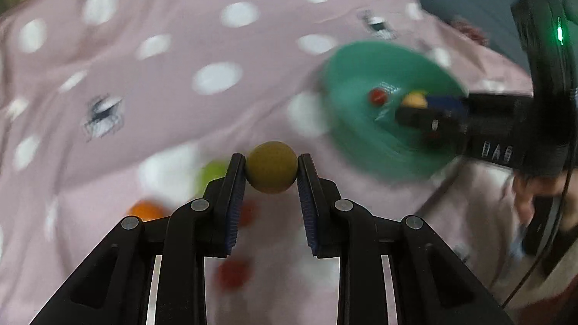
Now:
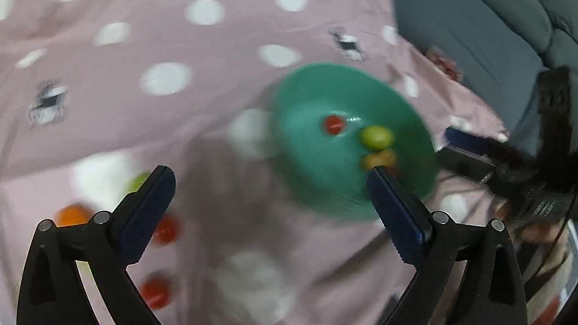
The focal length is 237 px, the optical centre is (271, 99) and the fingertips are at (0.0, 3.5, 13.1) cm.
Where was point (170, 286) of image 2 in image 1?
[248, 266]
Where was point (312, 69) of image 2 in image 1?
[351, 49]
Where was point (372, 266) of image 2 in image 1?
[435, 218]
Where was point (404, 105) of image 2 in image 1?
[439, 72]
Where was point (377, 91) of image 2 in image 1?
[412, 62]
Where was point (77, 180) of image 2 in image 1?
[144, 179]
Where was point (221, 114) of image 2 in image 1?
[275, 101]
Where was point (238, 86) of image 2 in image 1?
[285, 75]
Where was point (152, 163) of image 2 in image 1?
[219, 152]
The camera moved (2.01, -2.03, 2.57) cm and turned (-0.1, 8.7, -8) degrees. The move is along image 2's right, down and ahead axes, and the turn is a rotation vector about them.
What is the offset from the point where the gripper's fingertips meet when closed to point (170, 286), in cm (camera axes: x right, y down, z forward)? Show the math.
Same point in image 1: (248, 266)
Lens distortion: too large to triangulate
Depth ≈ 14.5 cm
Right of the camera ≈ -8.9 cm
Down from the camera ≈ 16.5 cm
From the fingertips = (right, down, depth) − fingertips = (-8.9, 16.5, 14.5) − (0.0, 3.5, 13.1) = (-8.9, 13.0, 1.4) cm
Between the fingers? no
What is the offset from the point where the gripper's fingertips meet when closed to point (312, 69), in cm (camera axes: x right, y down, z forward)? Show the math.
Same point in image 1: (351, 49)
Lens distortion: too large to triangulate
Depth ≈ 29.2 cm
Right of the camera = (x − centre x) × depth / focal length = (312 − 271) × 29.2 / 237 = 5.1 cm
Down from the camera = (y − centre y) × depth / focal length = (69 − 99) × 29.2 / 237 = -3.7 cm
From the fingertips = (right, down, depth) − fingertips = (5.1, -3.7, 29.2) − (0.0, 3.5, 13.1) = (5.1, -7.2, 16.1) cm
Between the fingers? no
